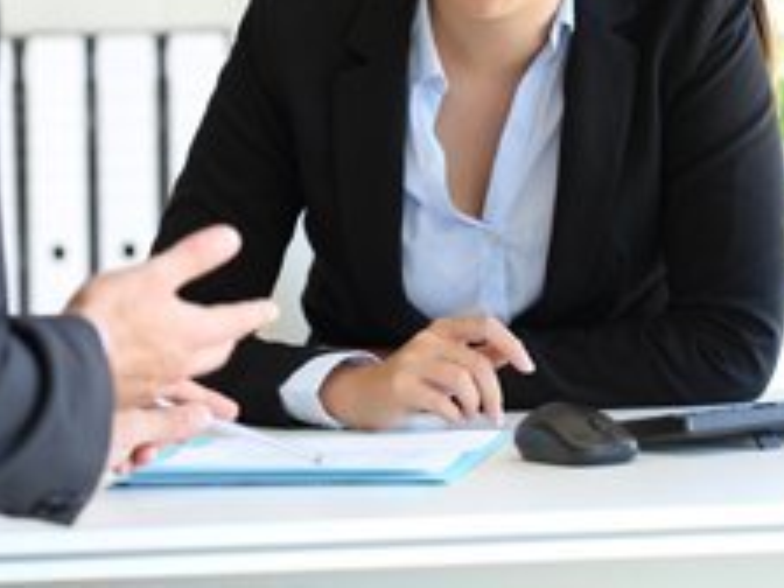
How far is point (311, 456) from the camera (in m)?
2.405
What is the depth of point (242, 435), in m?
2.475
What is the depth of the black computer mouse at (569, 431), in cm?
242.9
